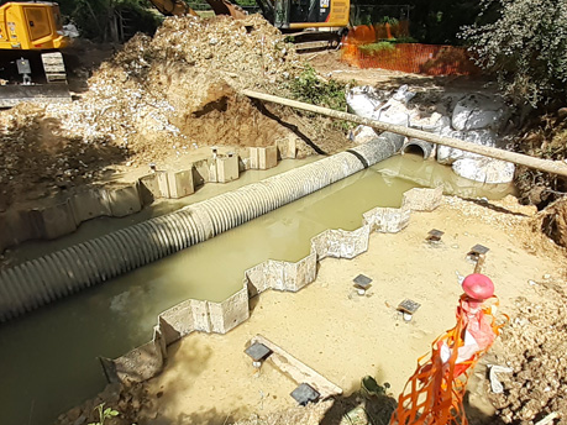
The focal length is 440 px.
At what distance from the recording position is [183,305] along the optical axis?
219 inches

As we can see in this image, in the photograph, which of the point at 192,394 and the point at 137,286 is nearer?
the point at 192,394

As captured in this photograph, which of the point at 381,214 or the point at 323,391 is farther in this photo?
the point at 381,214

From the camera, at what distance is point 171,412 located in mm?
4746

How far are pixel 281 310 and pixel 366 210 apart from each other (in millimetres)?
4234

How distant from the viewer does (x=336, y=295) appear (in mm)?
6474

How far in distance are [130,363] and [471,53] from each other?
13918 mm

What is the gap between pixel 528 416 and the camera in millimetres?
4486

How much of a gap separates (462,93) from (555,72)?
3.78 metres

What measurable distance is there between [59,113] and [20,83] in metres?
1.80

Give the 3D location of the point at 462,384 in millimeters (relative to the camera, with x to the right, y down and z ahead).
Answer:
(1258, 1213, 3016)

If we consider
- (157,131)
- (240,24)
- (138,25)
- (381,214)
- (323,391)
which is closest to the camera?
(323,391)

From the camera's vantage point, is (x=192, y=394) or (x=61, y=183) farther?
(x=61, y=183)

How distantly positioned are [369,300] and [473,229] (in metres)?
3.22

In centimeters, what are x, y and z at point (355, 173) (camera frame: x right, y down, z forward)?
(182, -97, 1121)

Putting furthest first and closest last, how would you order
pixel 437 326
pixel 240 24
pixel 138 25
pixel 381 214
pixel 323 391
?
pixel 138 25 → pixel 240 24 → pixel 381 214 → pixel 437 326 → pixel 323 391

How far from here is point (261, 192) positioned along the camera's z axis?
29.7 feet

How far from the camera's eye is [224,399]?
485 centimetres

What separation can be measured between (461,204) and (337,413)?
261 inches

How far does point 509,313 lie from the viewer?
6.15 m

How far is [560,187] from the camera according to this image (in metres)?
8.84

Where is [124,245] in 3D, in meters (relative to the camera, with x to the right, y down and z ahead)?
(-2.56, 0.54, 7.04)

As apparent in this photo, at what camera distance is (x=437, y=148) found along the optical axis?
11830mm
